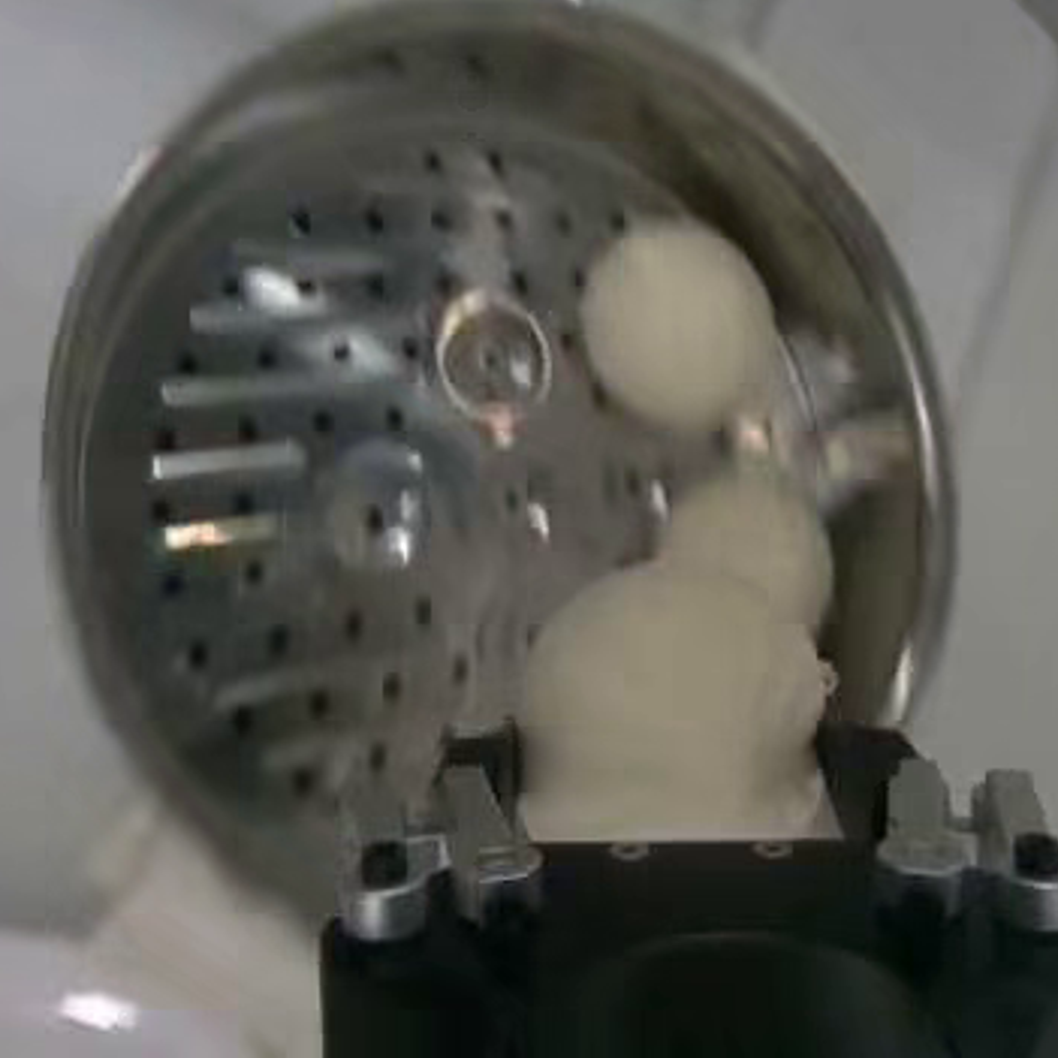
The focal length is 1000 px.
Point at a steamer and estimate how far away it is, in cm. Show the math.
Location: (308, 357)
Edge pixels: (56, 559), (900, 276)
Span in pixels = √((900 - 56)² + (559 - 276)²) = 890 px
Real span ≈ 29.2 cm
Distance = focal length × real span / span in pixels = 1000 × 29.2 / 890 = 32.8 cm
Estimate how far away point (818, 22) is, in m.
0.645
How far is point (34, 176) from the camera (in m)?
0.433
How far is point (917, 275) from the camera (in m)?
0.665
